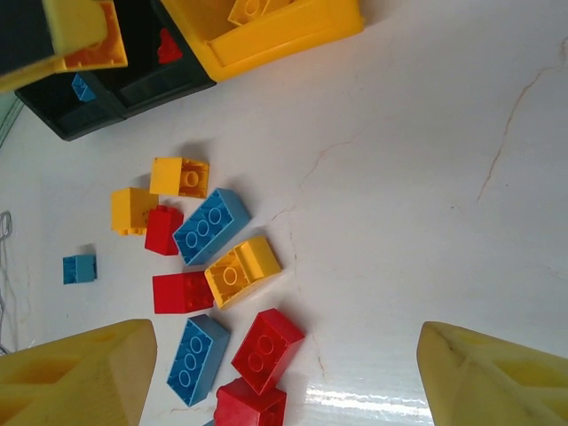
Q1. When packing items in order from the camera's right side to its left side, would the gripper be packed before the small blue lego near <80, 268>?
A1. Yes.

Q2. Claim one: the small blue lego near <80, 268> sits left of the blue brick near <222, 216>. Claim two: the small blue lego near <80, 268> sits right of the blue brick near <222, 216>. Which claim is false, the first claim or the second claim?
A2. The second claim.

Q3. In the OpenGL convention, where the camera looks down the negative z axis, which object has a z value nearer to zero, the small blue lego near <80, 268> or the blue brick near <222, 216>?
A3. The blue brick.

